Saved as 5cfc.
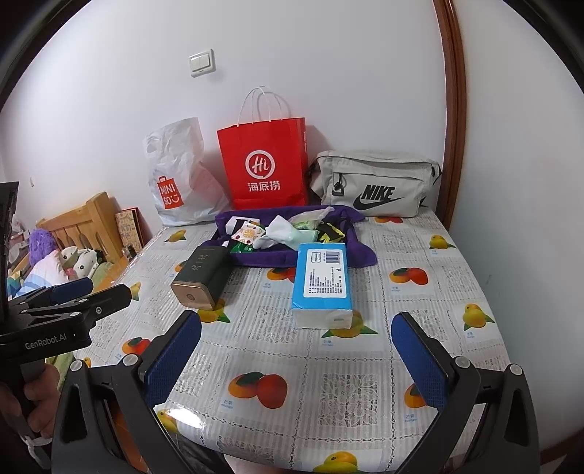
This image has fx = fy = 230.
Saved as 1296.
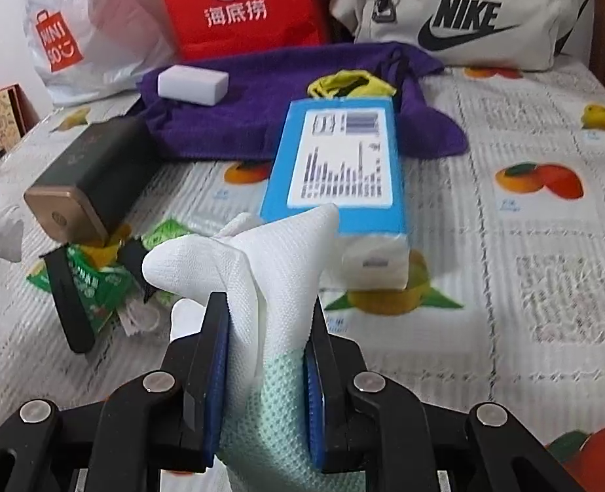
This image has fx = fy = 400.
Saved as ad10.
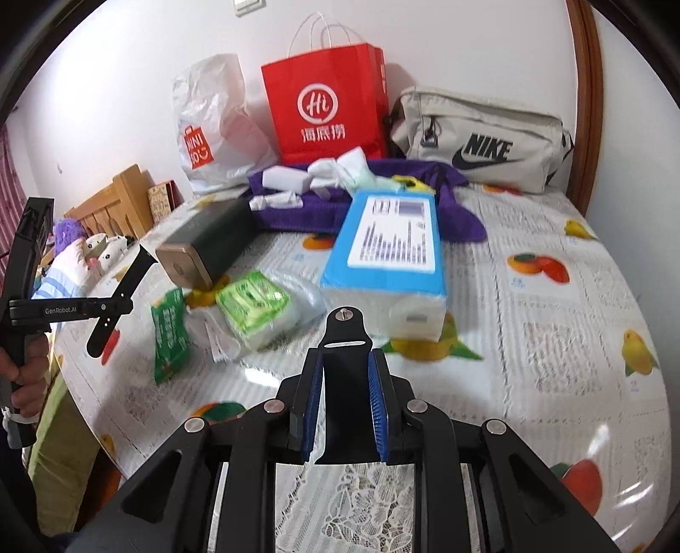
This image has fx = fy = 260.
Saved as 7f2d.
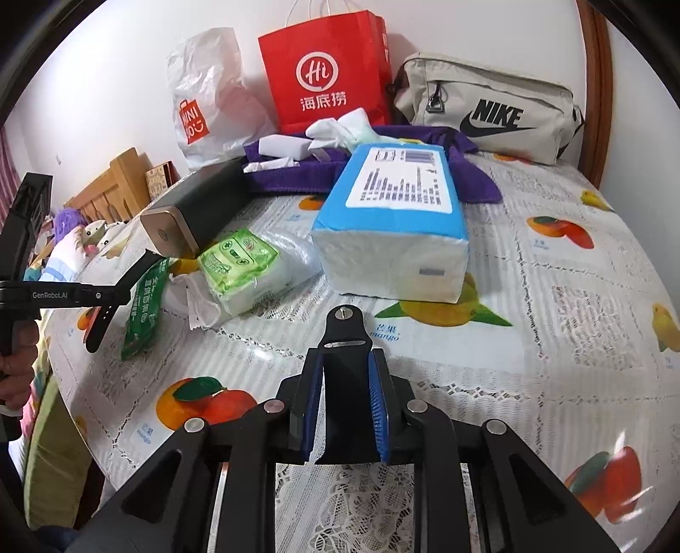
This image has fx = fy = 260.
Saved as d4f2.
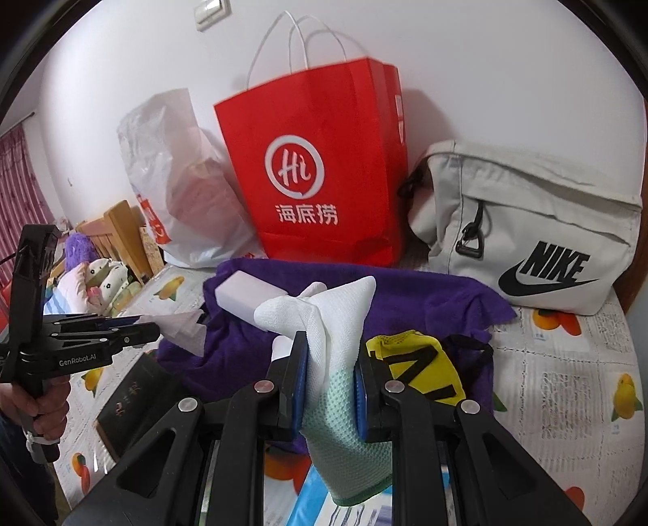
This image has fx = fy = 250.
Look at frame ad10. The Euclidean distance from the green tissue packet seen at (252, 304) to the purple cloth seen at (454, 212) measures 24.5 centimetres.
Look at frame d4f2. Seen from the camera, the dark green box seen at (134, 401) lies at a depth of 16.5 centimetres.
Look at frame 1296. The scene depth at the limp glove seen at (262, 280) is 11.1 centimetres.
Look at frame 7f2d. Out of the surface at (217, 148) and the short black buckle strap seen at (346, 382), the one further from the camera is the surface at (217, 148).
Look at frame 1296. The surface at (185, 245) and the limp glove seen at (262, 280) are 3.2 centimetres apart.
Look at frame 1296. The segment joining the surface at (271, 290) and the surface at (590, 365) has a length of 21.2 centimetres.
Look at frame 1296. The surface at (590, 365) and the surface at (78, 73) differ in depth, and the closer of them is the surface at (590, 365).
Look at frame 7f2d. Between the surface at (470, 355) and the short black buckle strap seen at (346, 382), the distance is 7.4 centimetres.
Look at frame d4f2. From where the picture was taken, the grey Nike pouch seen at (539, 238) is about 19.0 centimetres away.
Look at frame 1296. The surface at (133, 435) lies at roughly 6.1 centimetres from the camera.
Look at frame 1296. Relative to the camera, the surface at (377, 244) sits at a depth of 22.7 centimetres.
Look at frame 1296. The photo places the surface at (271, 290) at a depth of 10.9 centimetres.
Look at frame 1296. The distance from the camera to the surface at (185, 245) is 12.6 centimetres.
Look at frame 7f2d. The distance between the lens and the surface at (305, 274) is 20.1 centimetres.
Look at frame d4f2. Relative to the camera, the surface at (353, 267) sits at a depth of 30.7 centimetres.
